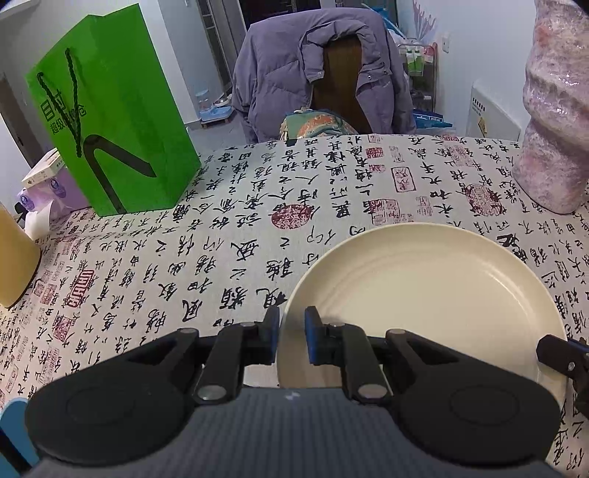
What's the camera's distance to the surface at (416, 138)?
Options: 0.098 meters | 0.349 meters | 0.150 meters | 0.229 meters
0.349 meters
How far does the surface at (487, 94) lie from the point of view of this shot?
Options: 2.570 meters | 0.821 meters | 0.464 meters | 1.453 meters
0.821 meters
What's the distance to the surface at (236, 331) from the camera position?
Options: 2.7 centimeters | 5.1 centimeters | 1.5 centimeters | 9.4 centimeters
9.4 centimeters
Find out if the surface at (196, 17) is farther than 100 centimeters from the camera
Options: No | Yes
Yes
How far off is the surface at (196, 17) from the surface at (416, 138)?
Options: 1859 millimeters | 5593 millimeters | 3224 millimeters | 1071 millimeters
3224 millimeters
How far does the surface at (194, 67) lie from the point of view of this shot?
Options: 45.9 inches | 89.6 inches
89.6 inches
